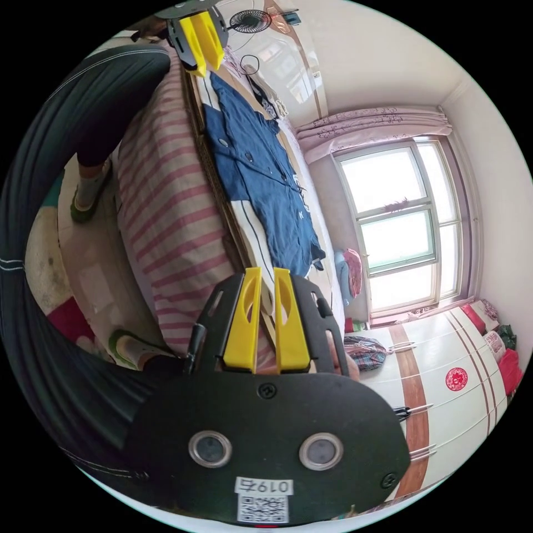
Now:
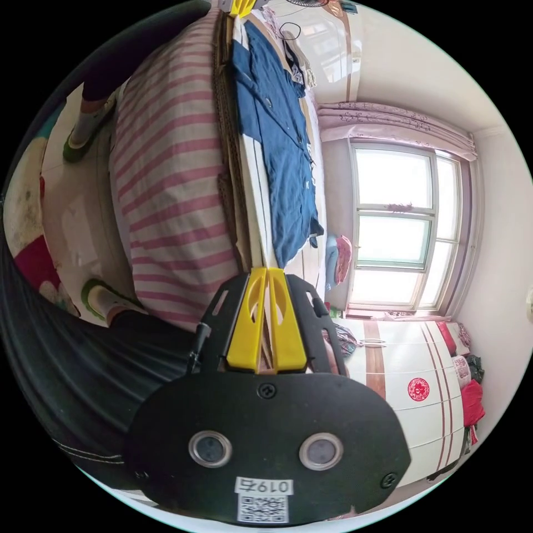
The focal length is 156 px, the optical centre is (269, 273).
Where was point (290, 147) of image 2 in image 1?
[276, 189]
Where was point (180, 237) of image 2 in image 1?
[201, 291]
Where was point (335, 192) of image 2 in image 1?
[332, 208]
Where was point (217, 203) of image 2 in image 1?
[226, 259]
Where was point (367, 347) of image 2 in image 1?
[397, 353]
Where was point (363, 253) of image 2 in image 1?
[373, 260]
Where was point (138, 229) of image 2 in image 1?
[161, 286]
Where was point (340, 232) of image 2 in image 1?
[345, 246]
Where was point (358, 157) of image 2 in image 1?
[345, 168]
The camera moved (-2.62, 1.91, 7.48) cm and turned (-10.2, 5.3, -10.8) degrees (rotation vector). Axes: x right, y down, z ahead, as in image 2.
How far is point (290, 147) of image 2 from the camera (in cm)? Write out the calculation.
In image 1: (276, 189)
Lens distortion: too large to triangulate
Depth: about 51.3 cm
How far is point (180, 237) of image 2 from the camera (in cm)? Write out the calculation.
In image 1: (201, 291)
Lens distortion: too large to triangulate
Depth: about 31.4 cm
